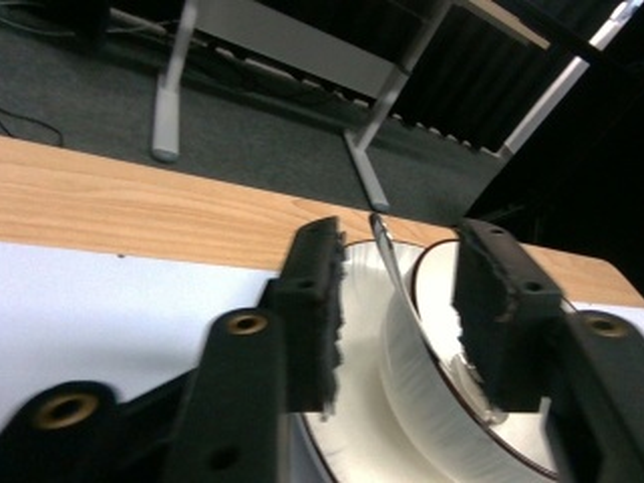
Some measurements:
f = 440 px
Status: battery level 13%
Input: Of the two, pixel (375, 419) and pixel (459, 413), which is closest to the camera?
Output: pixel (459, 413)
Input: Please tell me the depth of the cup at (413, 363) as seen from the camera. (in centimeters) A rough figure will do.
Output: about 15 centimeters
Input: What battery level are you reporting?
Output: 13%
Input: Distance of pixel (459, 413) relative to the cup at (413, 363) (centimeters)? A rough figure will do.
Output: about 2 centimeters
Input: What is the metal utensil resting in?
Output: The white dish with a dark rim.
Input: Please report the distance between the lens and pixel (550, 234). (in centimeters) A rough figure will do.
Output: about 139 centimeters
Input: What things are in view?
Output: Gripper jaws, white dishware, a metal utensil, a table, grey metal legs and carpet.
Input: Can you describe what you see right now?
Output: My black gripper jaws are over a table, around white dishware with dark rims and a metal utensil, with a dark carpeted floor and grey metal legs in the background.
